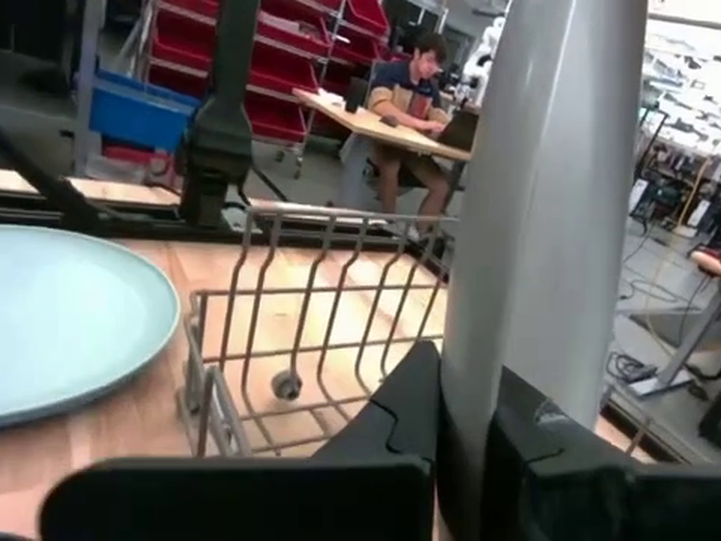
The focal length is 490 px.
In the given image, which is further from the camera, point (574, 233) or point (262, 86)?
point (262, 86)

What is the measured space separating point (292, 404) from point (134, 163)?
7.698ft

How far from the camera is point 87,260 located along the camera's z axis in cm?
51.3

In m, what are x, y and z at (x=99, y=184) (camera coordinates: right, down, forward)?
(-0.375, -0.125, 0.732)

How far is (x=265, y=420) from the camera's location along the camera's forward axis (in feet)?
1.354

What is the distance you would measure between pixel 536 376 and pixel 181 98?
2.771m

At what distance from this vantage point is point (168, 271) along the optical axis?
578 millimetres

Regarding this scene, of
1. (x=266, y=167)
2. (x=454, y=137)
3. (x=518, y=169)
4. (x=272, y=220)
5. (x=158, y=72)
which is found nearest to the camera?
(x=518, y=169)

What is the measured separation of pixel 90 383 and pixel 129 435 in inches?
2.26

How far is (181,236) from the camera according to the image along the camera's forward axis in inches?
25.56

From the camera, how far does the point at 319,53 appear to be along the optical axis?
3577 millimetres

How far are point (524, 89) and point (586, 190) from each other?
0.072m

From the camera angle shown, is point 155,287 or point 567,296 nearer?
point 567,296

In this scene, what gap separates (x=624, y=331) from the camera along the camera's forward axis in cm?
308.2

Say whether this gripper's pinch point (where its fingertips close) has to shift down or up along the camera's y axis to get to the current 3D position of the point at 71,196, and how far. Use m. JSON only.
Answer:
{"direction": "up", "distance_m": 0.101}

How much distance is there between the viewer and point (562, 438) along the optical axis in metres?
0.062

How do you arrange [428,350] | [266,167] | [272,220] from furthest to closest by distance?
[266,167] > [272,220] > [428,350]

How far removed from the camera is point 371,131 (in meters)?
2.219

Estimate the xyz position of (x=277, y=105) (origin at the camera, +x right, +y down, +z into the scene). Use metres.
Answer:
(-0.606, -1.210, 3.638)

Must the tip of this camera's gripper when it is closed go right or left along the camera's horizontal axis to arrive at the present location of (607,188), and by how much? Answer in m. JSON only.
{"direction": "right", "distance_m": 0.053}

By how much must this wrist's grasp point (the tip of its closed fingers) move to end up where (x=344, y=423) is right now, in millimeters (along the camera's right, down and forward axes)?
(-32, 117, 328)

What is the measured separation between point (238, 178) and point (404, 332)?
0.982 ft

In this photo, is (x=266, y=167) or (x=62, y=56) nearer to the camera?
(x=62, y=56)

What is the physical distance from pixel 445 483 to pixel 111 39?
14.163 ft

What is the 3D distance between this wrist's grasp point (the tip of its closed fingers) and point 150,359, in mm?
353

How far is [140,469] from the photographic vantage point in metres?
0.036

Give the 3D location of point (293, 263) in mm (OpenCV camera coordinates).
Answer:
(-93, -9, 697)
